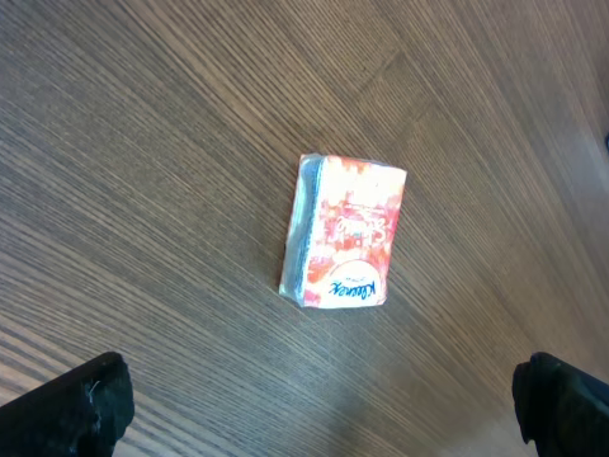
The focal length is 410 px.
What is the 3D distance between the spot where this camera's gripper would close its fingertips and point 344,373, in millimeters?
164

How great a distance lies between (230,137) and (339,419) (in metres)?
0.180

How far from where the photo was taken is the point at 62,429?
2.97 inches

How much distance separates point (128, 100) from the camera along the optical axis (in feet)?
0.569

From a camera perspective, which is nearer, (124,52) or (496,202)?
(124,52)

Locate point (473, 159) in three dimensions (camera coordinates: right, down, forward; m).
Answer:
(0.114, -0.047, 0.271)

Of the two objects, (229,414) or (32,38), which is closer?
(32,38)

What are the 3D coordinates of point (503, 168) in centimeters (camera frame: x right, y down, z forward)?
(14.2, -4.3, 28.6)

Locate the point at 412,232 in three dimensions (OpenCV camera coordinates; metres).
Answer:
(0.069, 0.003, 0.256)

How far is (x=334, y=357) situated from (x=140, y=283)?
0.388ft

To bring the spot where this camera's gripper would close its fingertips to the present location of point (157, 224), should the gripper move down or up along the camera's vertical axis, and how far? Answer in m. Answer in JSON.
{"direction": "up", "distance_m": 0.036}

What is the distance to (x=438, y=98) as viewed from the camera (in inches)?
9.76

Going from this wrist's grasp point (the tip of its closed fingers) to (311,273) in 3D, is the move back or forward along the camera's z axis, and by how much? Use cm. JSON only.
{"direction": "forward", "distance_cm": 10.1}

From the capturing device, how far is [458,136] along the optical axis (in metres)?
0.261

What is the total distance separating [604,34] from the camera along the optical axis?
1.036 ft

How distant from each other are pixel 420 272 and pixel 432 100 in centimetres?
10.8

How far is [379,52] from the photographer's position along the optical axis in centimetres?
22.4

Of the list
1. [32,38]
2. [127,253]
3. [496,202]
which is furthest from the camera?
[496,202]

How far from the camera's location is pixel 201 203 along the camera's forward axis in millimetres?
194

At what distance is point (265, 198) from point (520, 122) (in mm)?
202

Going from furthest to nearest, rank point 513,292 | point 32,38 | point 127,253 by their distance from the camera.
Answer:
point 513,292 > point 127,253 > point 32,38

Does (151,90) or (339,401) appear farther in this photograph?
(339,401)

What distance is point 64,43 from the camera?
0.161 meters

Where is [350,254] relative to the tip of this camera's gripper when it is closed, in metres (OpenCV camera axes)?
(0.018, -0.021, 0.109)

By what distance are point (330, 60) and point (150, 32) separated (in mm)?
86

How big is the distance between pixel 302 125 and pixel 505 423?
30.8 cm

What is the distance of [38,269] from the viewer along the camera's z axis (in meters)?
0.169
